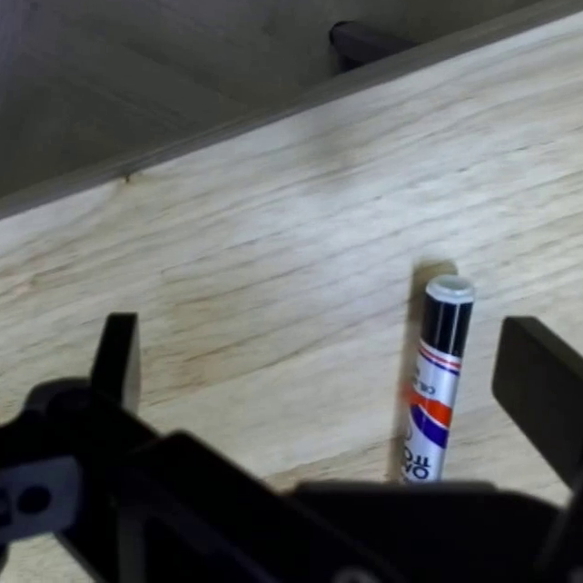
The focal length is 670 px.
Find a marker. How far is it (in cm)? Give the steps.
Position in the image: (436, 384)
Endpoints: (414, 374), (457, 382)
Size in the image = √((457 - 414)² + (382 - 374)²) = 44 px
Real size ≈ 1.5 cm
Depth = focal length × real size / size in the image = 670 × 1.5 / 44 = 22.8 cm
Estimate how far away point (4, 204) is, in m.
0.229
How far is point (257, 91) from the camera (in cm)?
88.9
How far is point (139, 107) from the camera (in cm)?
88.9
